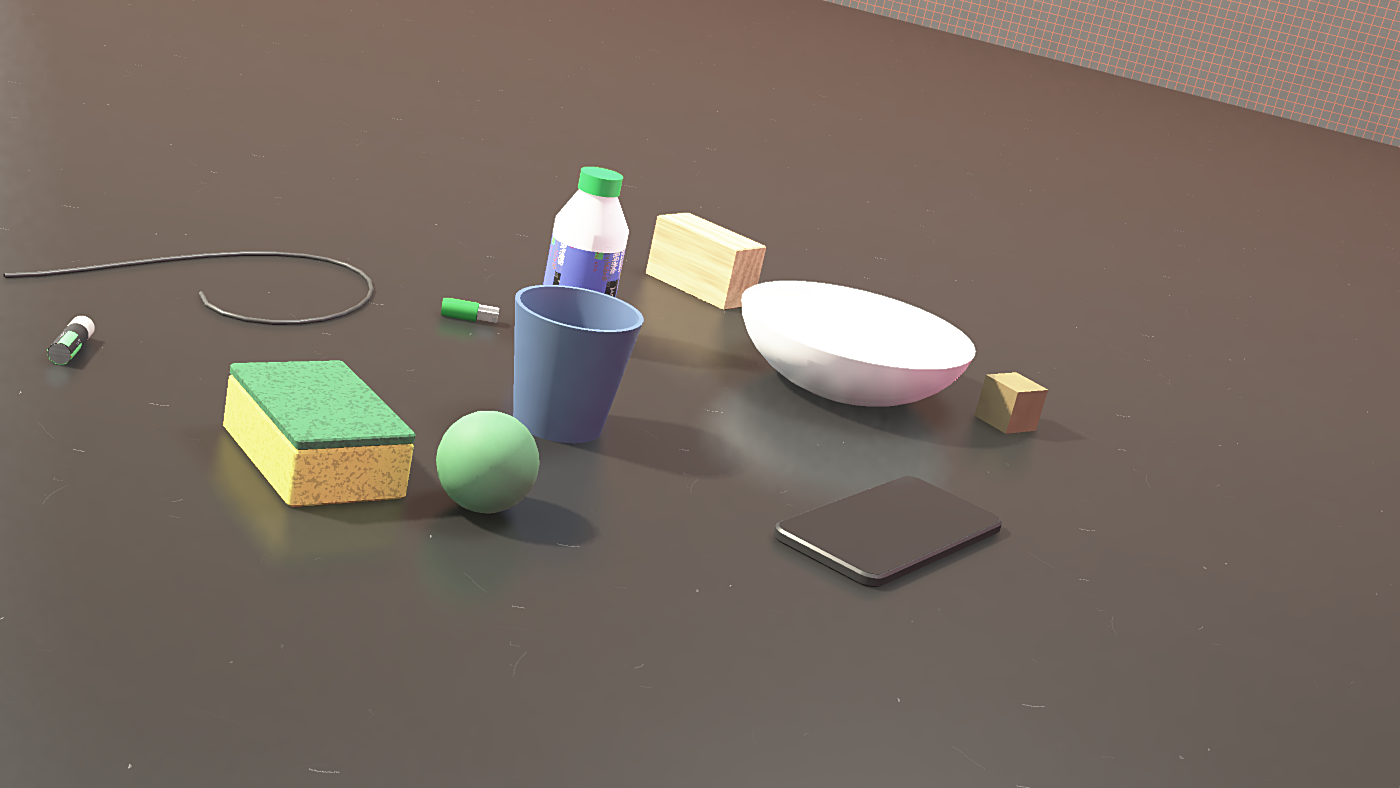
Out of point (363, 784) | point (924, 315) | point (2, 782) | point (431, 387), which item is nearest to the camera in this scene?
point (2, 782)

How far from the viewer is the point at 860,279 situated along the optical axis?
1.573 m

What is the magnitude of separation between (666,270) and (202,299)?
407mm

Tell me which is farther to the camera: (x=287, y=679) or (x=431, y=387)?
(x=431, y=387)

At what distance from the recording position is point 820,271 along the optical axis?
61.80 inches

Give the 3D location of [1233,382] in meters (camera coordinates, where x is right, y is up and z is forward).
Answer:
(0.469, 0.010, 1.512)

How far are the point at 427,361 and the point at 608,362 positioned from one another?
6.39 inches

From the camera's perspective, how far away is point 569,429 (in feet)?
3.511

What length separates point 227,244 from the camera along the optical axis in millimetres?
1295

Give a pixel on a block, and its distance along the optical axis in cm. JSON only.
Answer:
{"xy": [704, 259], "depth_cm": 140.3}

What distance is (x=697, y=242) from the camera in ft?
4.610

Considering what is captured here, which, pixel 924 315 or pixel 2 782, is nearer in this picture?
pixel 2 782

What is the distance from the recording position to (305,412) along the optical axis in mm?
936

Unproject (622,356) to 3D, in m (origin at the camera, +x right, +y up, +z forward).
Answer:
(-0.048, 0.023, 1.062)

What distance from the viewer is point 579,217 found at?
121.2cm

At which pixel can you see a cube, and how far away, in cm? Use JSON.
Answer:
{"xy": [1011, 402], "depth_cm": 125.6}

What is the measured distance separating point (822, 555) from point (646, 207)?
733 millimetres

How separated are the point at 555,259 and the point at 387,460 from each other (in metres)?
0.327

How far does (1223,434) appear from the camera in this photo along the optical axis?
136.8 cm
